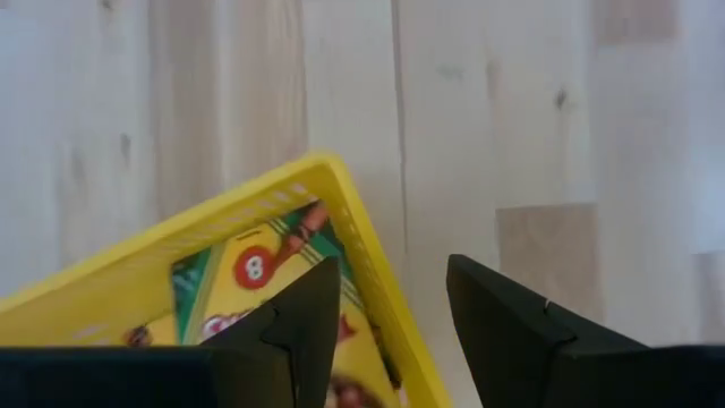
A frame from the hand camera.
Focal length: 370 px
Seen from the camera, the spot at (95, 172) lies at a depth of 7 inches.
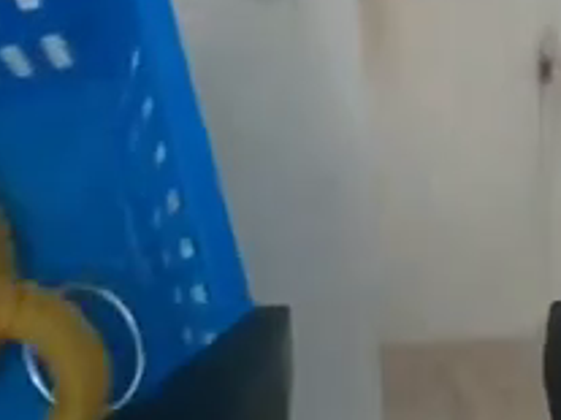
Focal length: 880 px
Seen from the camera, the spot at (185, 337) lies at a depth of 6 inches.
